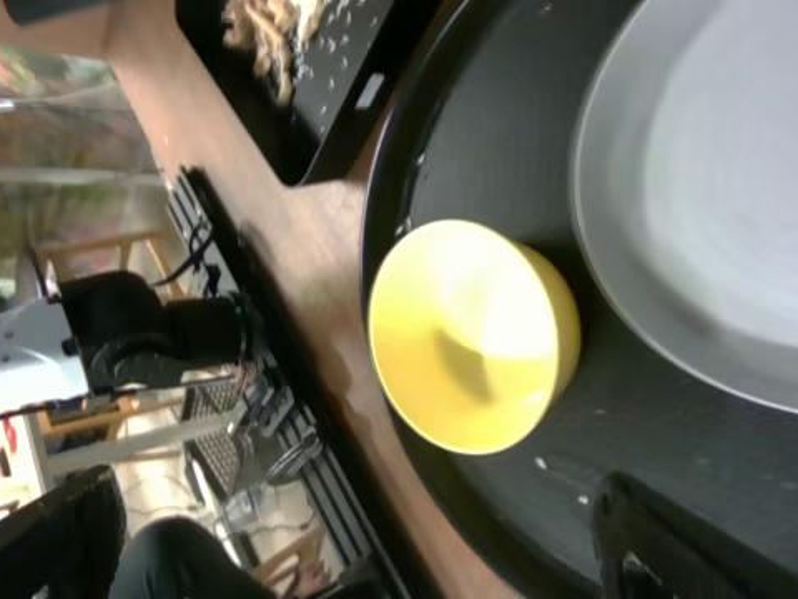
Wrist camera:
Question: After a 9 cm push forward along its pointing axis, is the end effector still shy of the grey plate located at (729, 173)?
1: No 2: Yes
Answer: 2

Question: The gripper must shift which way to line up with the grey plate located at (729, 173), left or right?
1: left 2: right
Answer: 2

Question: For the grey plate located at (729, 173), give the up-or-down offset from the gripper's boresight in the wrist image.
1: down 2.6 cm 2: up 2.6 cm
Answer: 2

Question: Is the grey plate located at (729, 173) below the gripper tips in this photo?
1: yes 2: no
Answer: 2

